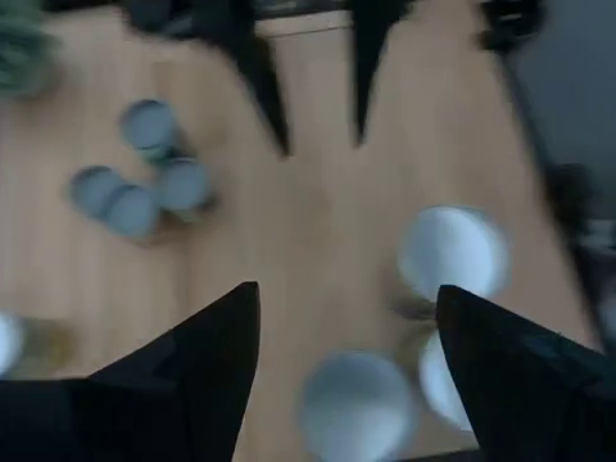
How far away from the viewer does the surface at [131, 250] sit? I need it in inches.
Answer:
It's about 20.8 in away.
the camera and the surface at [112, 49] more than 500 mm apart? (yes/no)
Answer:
yes
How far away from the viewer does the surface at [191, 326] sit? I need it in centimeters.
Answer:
Close to 7.9 cm.
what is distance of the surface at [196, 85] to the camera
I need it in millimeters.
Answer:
It's 600 mm away.
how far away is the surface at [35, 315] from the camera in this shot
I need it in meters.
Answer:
Approximately 0.507 m.
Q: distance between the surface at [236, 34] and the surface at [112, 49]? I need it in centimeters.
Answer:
About 51.3 cm, straight-line.
